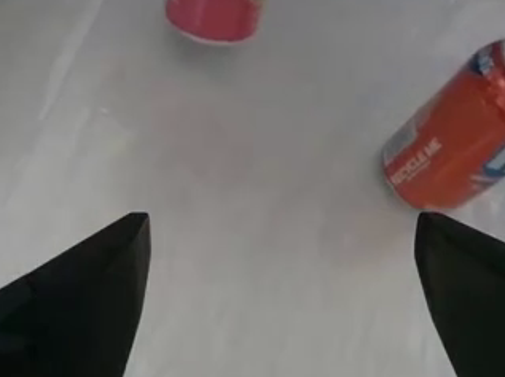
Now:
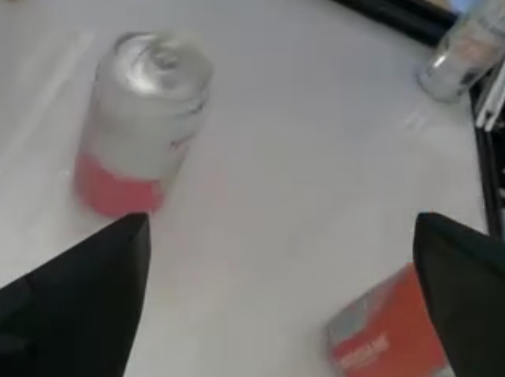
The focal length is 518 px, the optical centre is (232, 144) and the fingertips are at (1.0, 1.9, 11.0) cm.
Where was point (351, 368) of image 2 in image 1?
[402, 182]
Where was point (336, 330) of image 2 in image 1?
[390, 150]
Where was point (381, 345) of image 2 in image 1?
[433, 149]
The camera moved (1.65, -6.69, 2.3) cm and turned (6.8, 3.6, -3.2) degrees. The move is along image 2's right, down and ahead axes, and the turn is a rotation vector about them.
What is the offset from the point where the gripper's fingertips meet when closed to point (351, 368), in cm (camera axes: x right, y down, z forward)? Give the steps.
In image 1: (402, 182)
Lens distortion: small
With the camera's turn undone = (402, 182) rotated by (-6.8, -3.6, 3.2) degrees = (365, 252)
Parallax in y = 252 − 368 = -116 px
Pixels from centre = 252 − 144 = 108 px
Depth = (focal length × move down − pixels from centre × move ahead) ÷ parallax = (518 × (-6.69) − 108 × 2.3) ÷ (-116) = (-3465.42 − 248.4) ÷ (-116) = -3713.82 ÷ (-116) = 32.0 cm
Right of the camera = (x − centre x) × depth ÷ focal length = (351 − 232) × 32.0 ÷ 518 = 7.4 cm
Down from the camera = (y − centre y) × depth ÷ focal length = (368 − 144) × 32.0 ÷ 518 = 13.8 cm
Offset = (right, down, depth) − fingertips = (7.4, 13.8, 32.0) − (1.0, 1.9, 11.0) = (6.4, 11.9, 21.0) cm
Between the fingers? no
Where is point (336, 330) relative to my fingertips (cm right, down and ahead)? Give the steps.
In image 1: (390, 150)
Lens distortion: small
With the camera's turn undone = (390, 150) rotated by (-6.8, -3.6, 3.2) degrees = (354, 219)
Parallax in y = 219 − 330 = -111 px
Pixels from centre = 219 − 144 = 75 px
Depth = (focal length × move down − pixels from centre × move ahead) ÷ parallax = (518 × (-6.69) − 75 × 2.3) ÷ (-111) = (-3465.42 − 172.5) ÷ (-111) = -3637.92 ÷ (-111) = 32.8 cm
Right of the camera ≈ 6.7 cm
Down from the camera ≈ 11.9 cm
Offset = (right, down, depth) − fingertips = (6.7, 11.9, 32.8) − (1.0, 1.9, 11.0) = (5.7, 10.0, 21.8) cm
Between the fingers? no
